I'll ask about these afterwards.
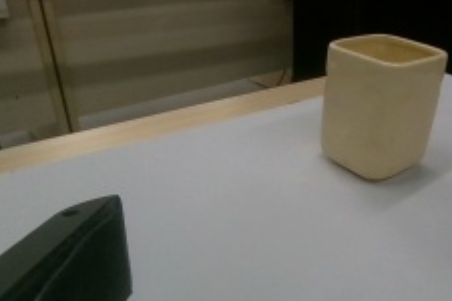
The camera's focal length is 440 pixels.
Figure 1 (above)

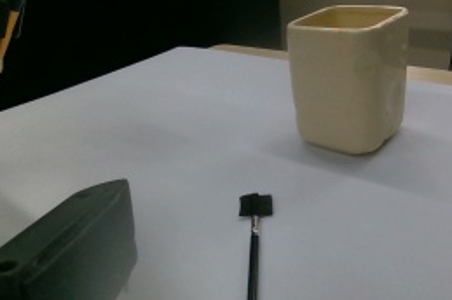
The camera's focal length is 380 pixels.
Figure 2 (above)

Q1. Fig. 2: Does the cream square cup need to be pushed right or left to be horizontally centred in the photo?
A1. Left.

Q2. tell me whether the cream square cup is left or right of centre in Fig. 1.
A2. Right.

